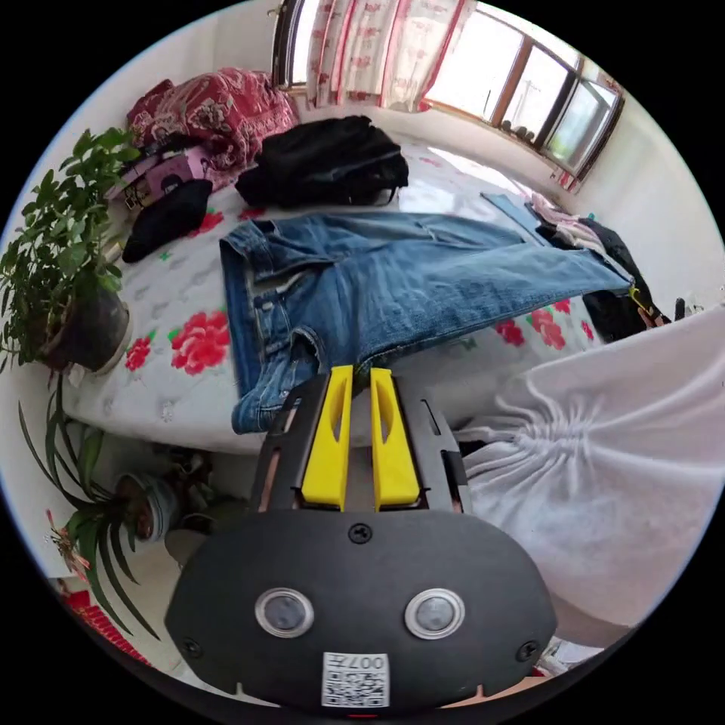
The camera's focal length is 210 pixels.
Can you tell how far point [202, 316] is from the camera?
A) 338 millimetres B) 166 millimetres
A
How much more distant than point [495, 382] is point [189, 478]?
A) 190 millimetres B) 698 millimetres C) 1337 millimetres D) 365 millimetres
D
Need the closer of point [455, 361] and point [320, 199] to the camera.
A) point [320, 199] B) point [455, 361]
B
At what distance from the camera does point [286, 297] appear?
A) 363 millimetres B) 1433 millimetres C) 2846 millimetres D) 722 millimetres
A
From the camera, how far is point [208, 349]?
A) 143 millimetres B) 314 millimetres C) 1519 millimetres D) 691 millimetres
B
